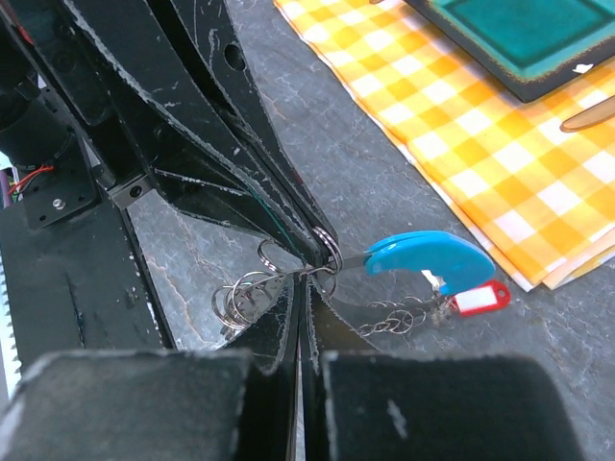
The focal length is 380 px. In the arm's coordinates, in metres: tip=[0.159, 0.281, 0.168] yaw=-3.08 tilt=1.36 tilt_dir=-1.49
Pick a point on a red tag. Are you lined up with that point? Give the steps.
Red tag: at (490, 297)
Going straight down, the gripper lands at: (328, 353)
Error right in the image ≈ 0.124 m
Error up in the image ≈ 0.035 m
Image right, in the arm's axes = (cos(yaw), sin(yaw)) = (cos(-3.08), sin(-3.08)) = (-0.998, -0.062)
Image up, in the arm's axes = (-sin(yaw), cos(yaw)) = (0.062, -0.998)
Move = error right * image right + error up * image up = 0.124 * (-0.998, -0.062) + 0.035 * (0.062, -0.998) = (-0.122, -0.043) m
New position = tip + move = (0.159, 0.281) + (-0.122, -0.043) = (0.037, 0.238) m
Length of the move = sqrt((-0.122)^2 + (-0.043)^2) = 0.129 m
Lined up (within 0.02 m)? 0.129 >= 0.02, so no
